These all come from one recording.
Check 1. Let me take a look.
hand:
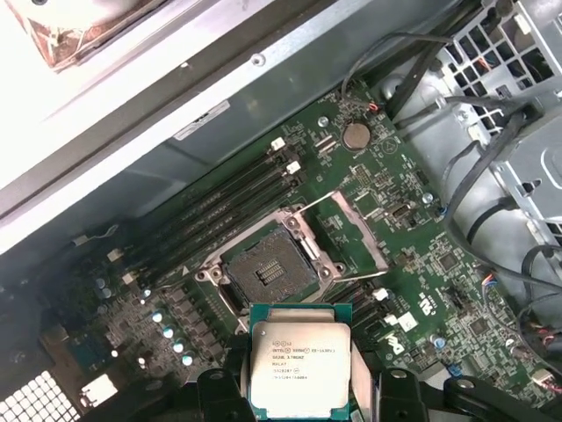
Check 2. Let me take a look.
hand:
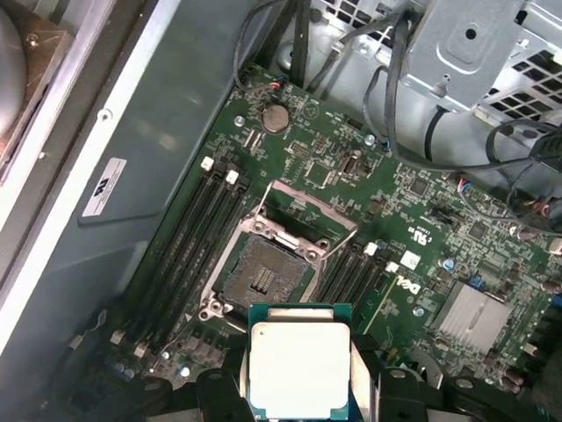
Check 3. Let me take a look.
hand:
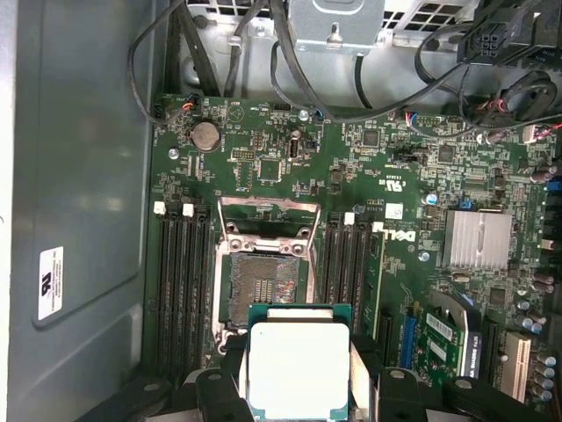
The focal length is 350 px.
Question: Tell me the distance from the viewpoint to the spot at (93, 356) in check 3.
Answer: 20.3 cm

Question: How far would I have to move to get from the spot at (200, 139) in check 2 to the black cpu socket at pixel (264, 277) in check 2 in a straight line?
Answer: 11.7 cm

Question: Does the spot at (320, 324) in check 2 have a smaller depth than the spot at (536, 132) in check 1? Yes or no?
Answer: yes

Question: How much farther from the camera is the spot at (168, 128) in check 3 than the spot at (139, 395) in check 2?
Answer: 16.4 cm

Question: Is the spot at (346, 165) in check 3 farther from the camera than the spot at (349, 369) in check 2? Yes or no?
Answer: yes

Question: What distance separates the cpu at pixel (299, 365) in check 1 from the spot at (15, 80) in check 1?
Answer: 33.0 cm

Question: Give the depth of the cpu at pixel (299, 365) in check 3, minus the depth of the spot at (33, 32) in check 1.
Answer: -14.5 cm

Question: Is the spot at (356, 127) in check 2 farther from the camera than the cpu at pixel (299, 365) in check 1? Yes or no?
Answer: yes

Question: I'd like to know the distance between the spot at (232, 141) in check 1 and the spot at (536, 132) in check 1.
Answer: 18.1 cm

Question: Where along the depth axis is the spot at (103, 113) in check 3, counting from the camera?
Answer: 18.9 cm

